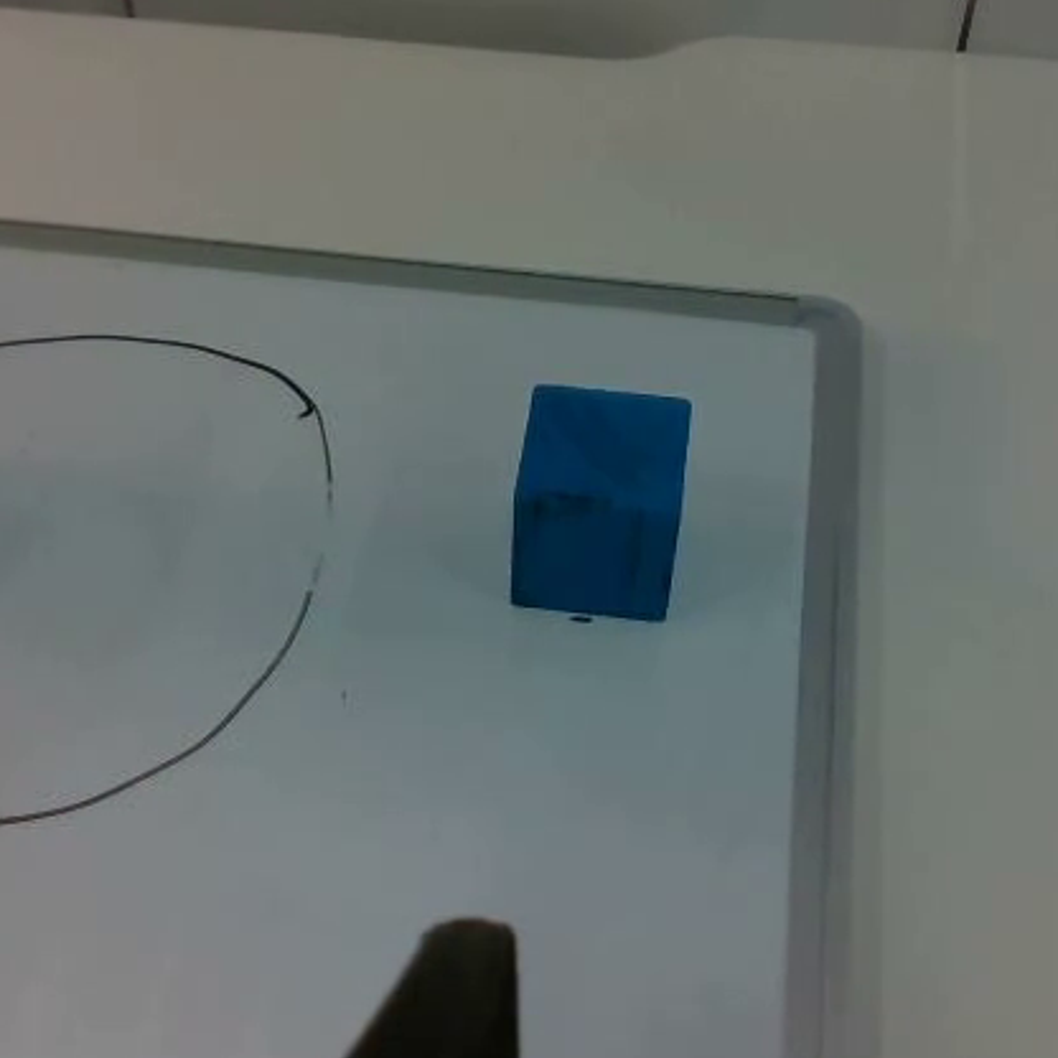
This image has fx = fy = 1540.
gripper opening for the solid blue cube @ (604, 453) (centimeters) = 4.8
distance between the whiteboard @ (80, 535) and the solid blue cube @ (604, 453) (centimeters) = 17.5
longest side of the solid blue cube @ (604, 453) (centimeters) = 6.9
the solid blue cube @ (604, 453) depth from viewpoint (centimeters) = 45.6
